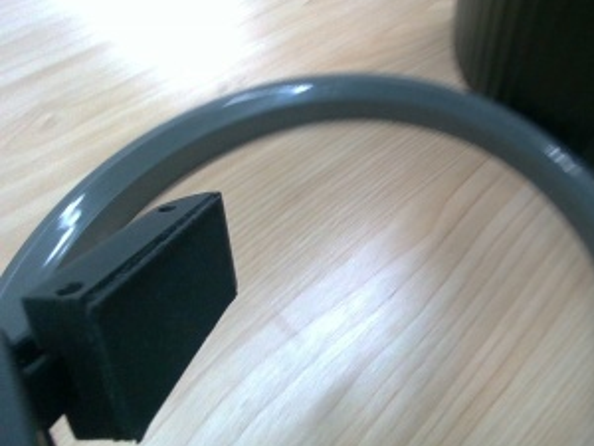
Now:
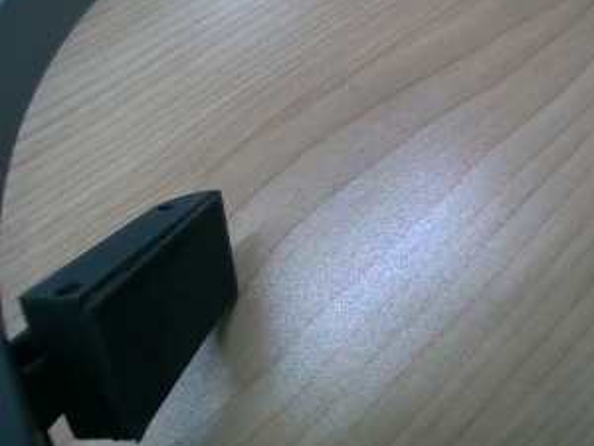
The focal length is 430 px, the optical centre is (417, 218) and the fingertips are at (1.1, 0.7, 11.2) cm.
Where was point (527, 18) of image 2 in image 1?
[395, 258]
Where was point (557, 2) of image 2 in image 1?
[416, 243]
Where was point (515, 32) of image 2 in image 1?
[388, 270]
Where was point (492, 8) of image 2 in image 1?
[374, 251]
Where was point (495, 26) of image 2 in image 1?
[374, 267]
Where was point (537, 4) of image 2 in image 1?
[404, 245]
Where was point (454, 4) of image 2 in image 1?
[349, 247]
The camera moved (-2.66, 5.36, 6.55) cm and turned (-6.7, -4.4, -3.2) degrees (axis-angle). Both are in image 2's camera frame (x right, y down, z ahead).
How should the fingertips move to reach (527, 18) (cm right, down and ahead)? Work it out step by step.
In image 1: (395, 258)
Lens distortion: small
Corrected for the turn = (395, 258) rotated by (6.7, 4.4, 3.2) degrees = (427, 207)
Disparity in y = 207 - 18 = 189 px
Pixels from centre = 207 - 218 = -11 px
Depth = (focal length · move down - pixels from centre · move ahead) / disparity = (430 · 5.36 - (-11) · 6.55) / 189 = (2304.8 - (-72.05)) / 189 = 2376.85 / 189 = 12.6 cm
Right of the camera = (x - centre x) · depth / focal length = (527 - 417) · 12.6 / 430 = 3.2 cm
Down from the camera = (y - centre y) · depth / focal length = (18 - 218) · 12.6 / 430 = -5.9 cm
From the fingertips = (right, down, depth) - fingertips = (3.2, -5.9, 12.6) - (1.1, 0.7, 11.2) = (2.1, -6.6, 1.4) cm
Between the fingers? no
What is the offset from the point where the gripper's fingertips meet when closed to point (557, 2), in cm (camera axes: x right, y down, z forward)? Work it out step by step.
In image 1: (416, 243)
Lens distortion: small
Corrected for the turn = (416, 243) rotated by (6.7, 4.4, 3.2) degrees = (449, 193)
Disparity in y = 193 - 2 = 191 px
Pixels from centre = 193 - 218 = -25 px
Depth = (focal length · move down - pixels from centre · move ahead) / disparity = (430 · 5.36 - (-25) · 6.55) / 191 = (2304.8 - (-163.75)) / 191 = 2468.55 / 191 = 12.9 cm
Right of the camera = (x - centre x) · depth / focal length = (557 - 417) · 12.9 / 430 = 4.2 cm
Down from the camera = (y - centre y) · depth / focal length = (2 - 218) · 12.9 / 430 = -6.5 cm
From the fingertips = (right, down, depth) - fingertips = (4.2, -6.5, 12.9) - (1.1, 0.7, 11.2) = (3.1, -7.2, 1.7) cm
Between the fingers? no
